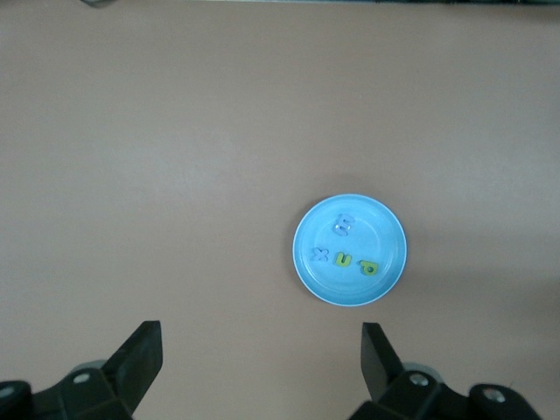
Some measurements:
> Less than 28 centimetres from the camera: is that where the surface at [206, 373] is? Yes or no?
No.
